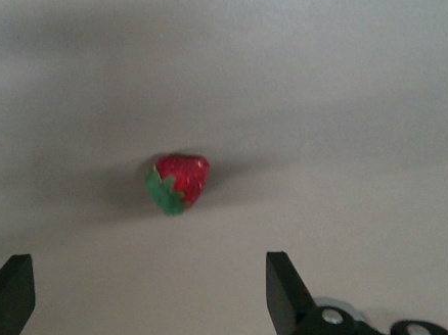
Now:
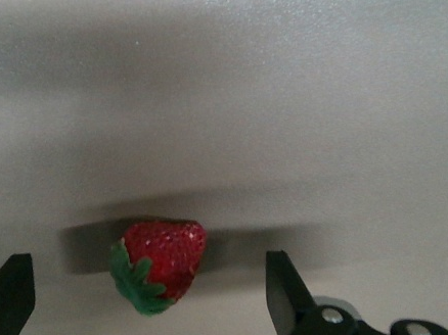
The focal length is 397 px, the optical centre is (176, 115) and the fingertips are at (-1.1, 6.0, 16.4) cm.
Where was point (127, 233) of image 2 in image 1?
[157, 162]
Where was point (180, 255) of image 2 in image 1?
[192, 176]
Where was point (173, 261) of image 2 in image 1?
[188, 178]
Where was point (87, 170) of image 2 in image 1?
[114, 112]
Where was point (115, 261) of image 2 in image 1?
[147, 179]
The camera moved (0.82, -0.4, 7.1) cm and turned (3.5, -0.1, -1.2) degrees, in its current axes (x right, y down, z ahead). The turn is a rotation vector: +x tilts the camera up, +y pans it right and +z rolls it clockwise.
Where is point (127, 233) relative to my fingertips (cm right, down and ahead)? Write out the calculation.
In image 1: (157, 162)
Lens distortion: small
Corrected for the turn = (157, 162) rotated by (-3.5, 0.1, 1.2) degrees = (156, 186)
Disparity in y = 186 − 233 = -47 px
Pixels from centre = 186 − 115 = 71 px
Depth = (focal length × move down − pixels from centre × move ahead) ÷ disparity = (397 × (-0.4) − 71 × 7.1) ÷ (-47) = (-158.8 − 504.1) ÷ (-47) = -662.9 ÷ (-47) = 14.1 cm
Right of the camera = (x − centre x) × depth ÷ focal length = (127 − 176) × 14.1 ÷ 397 = -1.7 cm
Down from the camera = (y − centre y) × depth ÷ focal length = (233 − 115) × 14.1 ÷ 397 = 4.2 cm
From the fingertips = (right, down, depth) − fingertips = (-1.7, 4.2, 14.1) − (-1.1, 6.0, 16.4) = (-0.6, -1.8, -2.3) cm
Between the fingers? no
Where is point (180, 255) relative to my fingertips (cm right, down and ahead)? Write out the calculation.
In image 1: (192, 176)
Lens distortion: small
Corrected for the turn = (192, 176) rotated by (-3.5, 0.1, 1.2) degrees = (191, 201)
Disparity in y = 201 − 255 = -54 px
Pixels from centre = 201 − 115 = 86 px
Depth = (focal length × move down − pixels from centre × move ahead) ÷ disparity = (397 × (-0.4) − 86 × 7.1) ÷ (-54) = (-158.8 − 610.6) ÷ (-54) = -769.4 ÷ (-54) = 14.2 cm
Right of the camera = (x − centre x) × depth ÷ focal length = (180 − 176) × 14.2 ÷ 397 = 0.1 cm
Down from the camera = (y − centre y) × depth ÷ focal length = (255 − 115) × 14.2 ÷ 397 = 5.0 cm
From the fingertips = (right, down, depth) − fingertips = (0.1, 5.0, 14.2) − (-1.1, 6.0, 16.4) = (1.2, -1.0, -2.2) cm
Between the fingers? maybe
